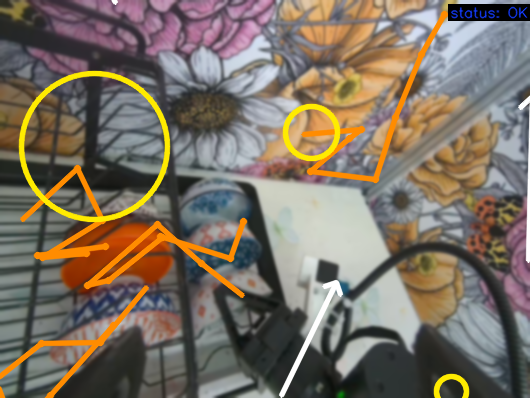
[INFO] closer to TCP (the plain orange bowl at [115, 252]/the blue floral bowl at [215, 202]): the plain orange bowl
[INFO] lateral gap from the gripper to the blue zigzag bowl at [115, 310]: left: 15.2 cm
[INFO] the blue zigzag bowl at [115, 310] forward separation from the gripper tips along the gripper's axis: 12.2 cm
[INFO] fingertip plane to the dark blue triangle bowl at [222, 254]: 23.1 cm
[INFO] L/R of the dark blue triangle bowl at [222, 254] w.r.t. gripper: left
